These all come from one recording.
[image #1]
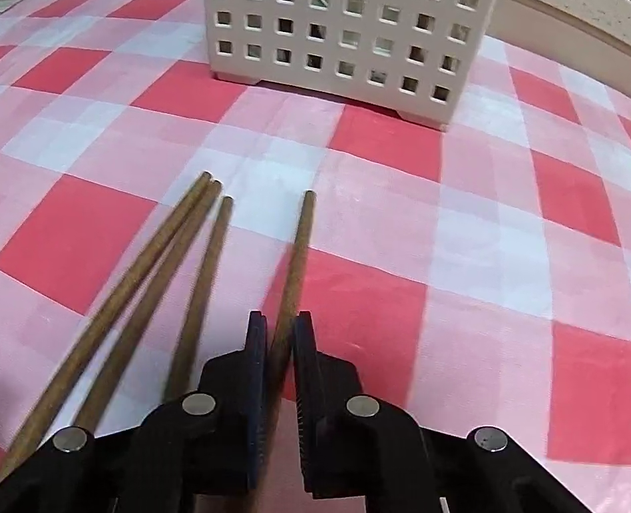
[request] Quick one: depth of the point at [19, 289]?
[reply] 128 millimeters.
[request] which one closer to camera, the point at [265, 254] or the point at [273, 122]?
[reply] The point at [265, 254].
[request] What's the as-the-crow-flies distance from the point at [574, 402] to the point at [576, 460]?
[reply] 23 millimeters.
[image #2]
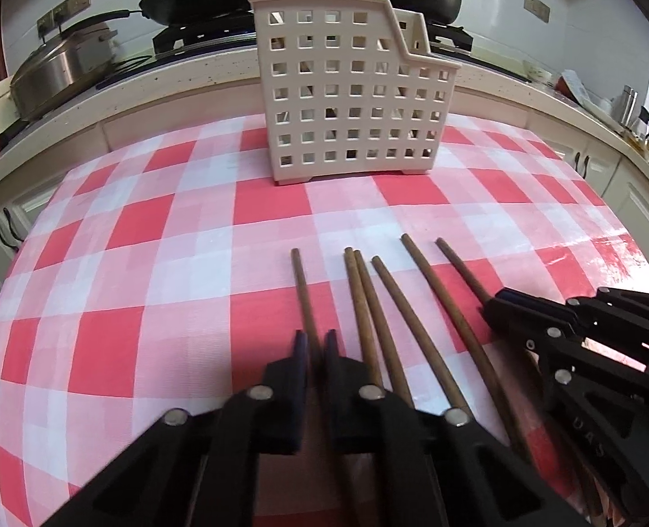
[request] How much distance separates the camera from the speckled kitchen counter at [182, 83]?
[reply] 252 millimeters.
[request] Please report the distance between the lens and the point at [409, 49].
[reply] 189 millimeters.
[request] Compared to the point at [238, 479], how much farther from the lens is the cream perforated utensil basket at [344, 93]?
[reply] 118 millimeters.
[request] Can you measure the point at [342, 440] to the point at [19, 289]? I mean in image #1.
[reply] 131 millimeters.
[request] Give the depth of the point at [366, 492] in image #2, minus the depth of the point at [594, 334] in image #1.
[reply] -60 millimeters.
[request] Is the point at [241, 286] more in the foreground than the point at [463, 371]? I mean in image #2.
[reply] No.
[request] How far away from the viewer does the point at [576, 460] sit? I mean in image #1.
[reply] 114 millimeters.
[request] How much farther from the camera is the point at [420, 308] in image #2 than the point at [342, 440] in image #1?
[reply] 65 millimeters.
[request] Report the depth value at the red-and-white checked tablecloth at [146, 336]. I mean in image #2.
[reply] 128 millimeters.
